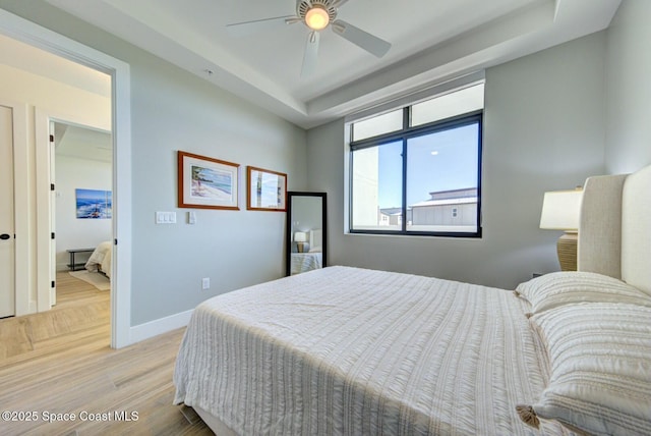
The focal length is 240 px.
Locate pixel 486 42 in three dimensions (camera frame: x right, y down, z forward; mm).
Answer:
(1399, -1523, 2094)

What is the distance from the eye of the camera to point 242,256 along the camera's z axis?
3.13 meters

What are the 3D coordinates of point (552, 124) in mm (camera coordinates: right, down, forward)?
(1964, -804, 2084)

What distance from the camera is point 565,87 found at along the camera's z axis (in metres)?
2.04

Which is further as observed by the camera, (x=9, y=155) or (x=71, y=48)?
(x=9, y=155)

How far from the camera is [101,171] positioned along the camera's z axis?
19.1 ft

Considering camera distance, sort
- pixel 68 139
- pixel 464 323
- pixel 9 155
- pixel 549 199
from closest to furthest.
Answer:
1. pixel 464 323
2. pixel 549 199
3. pixel 9 155
4. pixel 68 139

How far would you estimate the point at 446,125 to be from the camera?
2.75 m

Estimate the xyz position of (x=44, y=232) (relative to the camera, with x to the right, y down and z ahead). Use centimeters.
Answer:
(-330, 17, 283)

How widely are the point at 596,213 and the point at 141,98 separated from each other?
361cm

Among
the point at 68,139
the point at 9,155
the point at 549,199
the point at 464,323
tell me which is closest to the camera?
the point at 464,323

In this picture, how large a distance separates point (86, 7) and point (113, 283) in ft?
7.03

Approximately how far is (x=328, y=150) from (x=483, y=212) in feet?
7.50

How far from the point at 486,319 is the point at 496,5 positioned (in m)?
2.35

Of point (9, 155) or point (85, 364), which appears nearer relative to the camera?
point (85, 364)

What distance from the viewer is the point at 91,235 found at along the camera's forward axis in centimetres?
570

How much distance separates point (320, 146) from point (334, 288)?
2763 mm

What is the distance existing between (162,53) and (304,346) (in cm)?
288

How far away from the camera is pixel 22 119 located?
2660 mm

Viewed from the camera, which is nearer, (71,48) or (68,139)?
(71,48)

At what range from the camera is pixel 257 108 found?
3.29 metres

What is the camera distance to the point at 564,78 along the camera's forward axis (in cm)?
204

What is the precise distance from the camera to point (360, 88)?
2.96 metres
